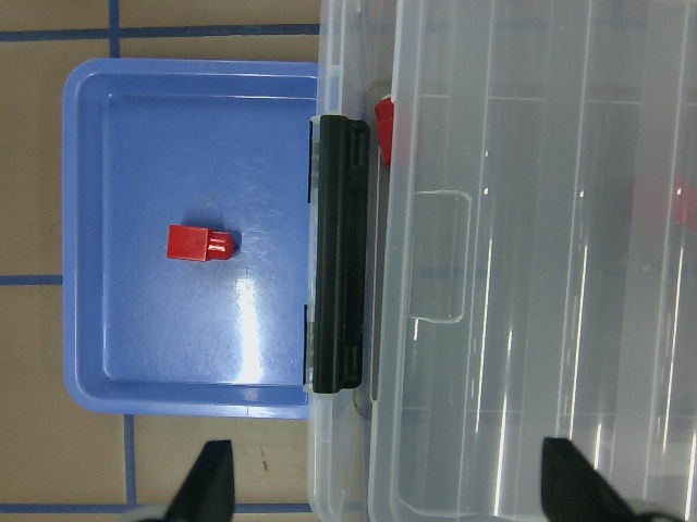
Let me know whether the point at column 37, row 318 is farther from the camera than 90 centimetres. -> no
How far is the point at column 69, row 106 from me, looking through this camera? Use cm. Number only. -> 47.1
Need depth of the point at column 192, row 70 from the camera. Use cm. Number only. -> 46.8
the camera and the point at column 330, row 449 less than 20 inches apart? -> yes
